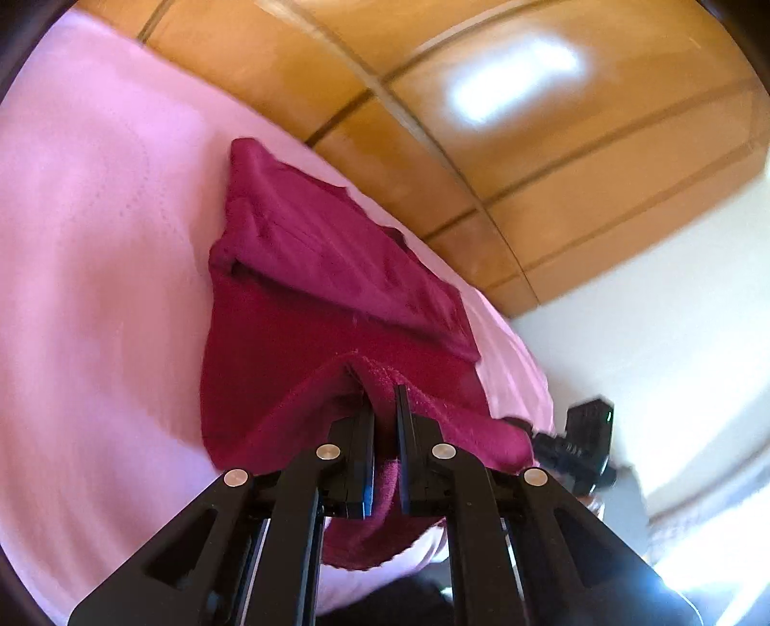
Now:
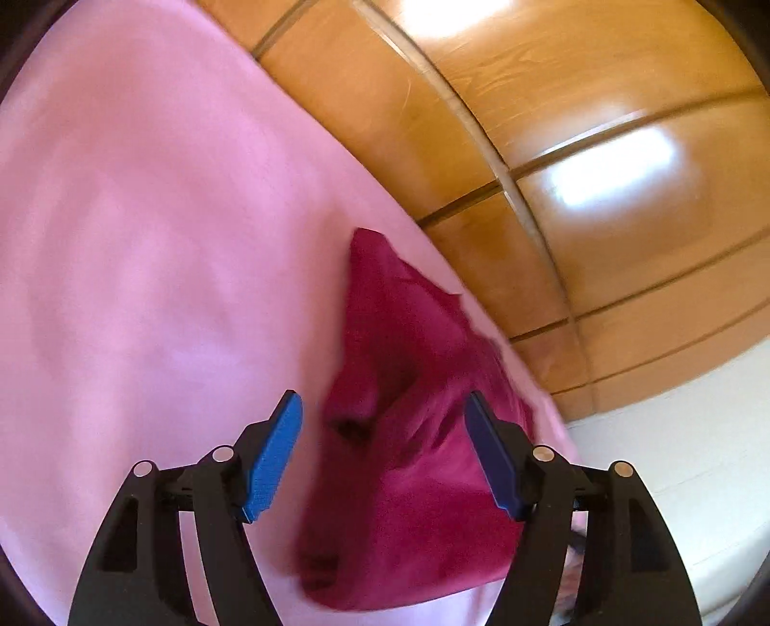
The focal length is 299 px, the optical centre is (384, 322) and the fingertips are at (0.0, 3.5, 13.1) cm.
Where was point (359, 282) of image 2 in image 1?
[237, 173]
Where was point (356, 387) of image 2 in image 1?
[237, 237]
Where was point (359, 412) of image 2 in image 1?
[241, 253]
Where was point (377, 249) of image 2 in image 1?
[251, 149]
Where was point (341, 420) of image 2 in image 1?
[226, 261]
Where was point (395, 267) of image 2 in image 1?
[270, 161]
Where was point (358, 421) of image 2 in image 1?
[241, 260]
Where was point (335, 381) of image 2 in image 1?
[217, 239]
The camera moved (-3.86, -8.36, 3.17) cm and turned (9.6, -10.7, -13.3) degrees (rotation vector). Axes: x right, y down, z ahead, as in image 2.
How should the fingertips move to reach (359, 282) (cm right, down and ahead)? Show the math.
Match in image 1: (237, 173)
Lens distortion: too large to triangulate
Estimated depth ≈ 22.9 cm
Right of the camera = (x - centre x) × depth / focal length = (359 - 384) × 22.9 / 299 = -1.9 cm
Down from the camera = (y - centre y) × depth / focal length = (282 - 322) × 22.9 / 299 = -3.1 cm
From the fingertips = (right, down, depth) - fingertips = (-1.9, -3.1, 22.9) - (0.0, 3.5, 13.1) = (-1.9, -6.6, 9.8) cm
Between the fingers? no
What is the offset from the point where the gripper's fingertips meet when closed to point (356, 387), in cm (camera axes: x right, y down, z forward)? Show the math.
Match in image 1: (237, 237)
Lens distortion: too large to triangulate
Estimated depth ≈ 18.0 cm
Right of the camera = (x - centre x) × depth / focal length = (356 - 384) × 18.0 / 299 = -1.7 cm
Down from the camera = (y - centre y) × depth / focal length = (387 - 322) × 18.0 / 299 = 3.9 cm
From the fingertips = (right, down, depth) - fingertips = (-1.7, 3.9, 18.0) - (0.0, 3.5, 13.1) = (-1.7, 0.4, 4.9) cm
Between the fingers? no
